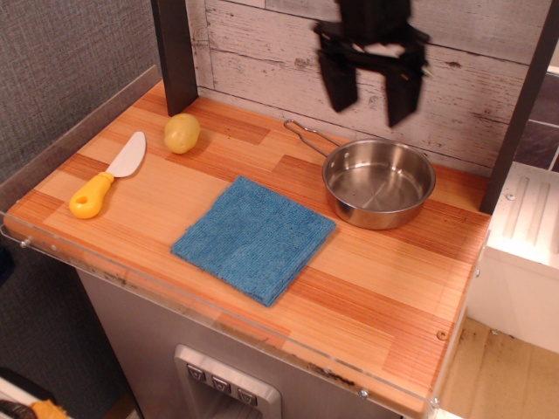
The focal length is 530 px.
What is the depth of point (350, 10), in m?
0.36
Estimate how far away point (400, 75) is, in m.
0.36
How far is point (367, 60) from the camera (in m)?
0.39
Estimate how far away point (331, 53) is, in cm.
40.2
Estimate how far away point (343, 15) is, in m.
0.37
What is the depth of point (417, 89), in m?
0.39
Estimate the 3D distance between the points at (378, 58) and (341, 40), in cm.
4.3
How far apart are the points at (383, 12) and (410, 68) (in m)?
0.04
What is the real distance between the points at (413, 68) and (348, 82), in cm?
7.5
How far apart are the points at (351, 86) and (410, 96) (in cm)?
5.6
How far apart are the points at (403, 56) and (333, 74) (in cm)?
6.5
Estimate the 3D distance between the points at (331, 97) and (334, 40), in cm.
4.4
